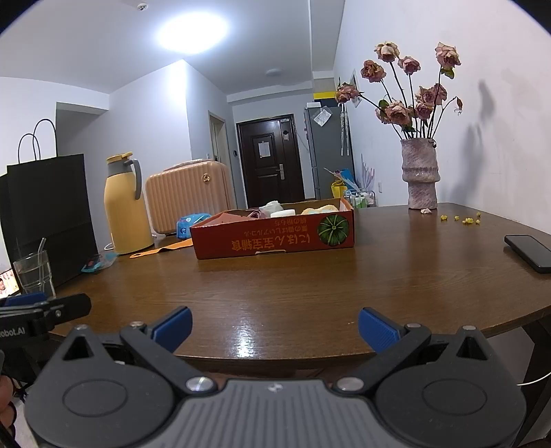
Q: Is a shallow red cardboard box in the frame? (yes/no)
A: Yes
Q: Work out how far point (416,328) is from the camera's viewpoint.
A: About 0.08 metres
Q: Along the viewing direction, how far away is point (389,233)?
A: About 0.53 metres
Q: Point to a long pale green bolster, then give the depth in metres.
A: No long pale green bolster in this image
